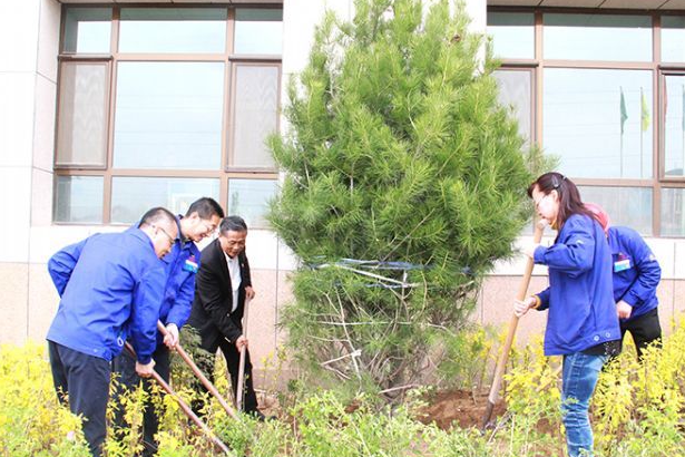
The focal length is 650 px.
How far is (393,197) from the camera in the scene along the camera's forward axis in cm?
375

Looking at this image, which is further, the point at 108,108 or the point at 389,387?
the point at 108,108

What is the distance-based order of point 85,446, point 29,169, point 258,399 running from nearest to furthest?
point 85,446 < point 258,399 < point 29,169

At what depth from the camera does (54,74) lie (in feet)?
21.6

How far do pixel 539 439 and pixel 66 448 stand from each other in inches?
82.3

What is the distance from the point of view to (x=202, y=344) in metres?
4.35

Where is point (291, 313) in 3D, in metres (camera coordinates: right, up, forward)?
(-0.33, -0.54, 4.10)

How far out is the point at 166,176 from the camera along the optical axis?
6.61 metres

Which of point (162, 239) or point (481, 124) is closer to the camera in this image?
point (162, 239)

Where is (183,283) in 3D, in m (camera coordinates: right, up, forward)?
(-0.95, -0.33, 3.85)

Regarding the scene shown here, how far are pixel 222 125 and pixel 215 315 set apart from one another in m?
2.78

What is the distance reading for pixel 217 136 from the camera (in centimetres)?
660

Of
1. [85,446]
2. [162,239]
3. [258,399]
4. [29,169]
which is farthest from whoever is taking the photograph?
[29,169]

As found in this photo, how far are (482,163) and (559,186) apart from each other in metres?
0.70

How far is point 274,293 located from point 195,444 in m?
2.68

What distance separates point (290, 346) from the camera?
13.6 feet

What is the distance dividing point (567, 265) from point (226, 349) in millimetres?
2553

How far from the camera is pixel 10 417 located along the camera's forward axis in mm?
2764

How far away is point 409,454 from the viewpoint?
2.90m

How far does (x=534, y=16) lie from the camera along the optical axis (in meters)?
6.67

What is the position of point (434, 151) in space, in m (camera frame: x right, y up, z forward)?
(0.54, 0.45, 3.81)

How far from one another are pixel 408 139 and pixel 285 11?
111 inches

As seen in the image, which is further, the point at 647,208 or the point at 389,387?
the point at 647,208
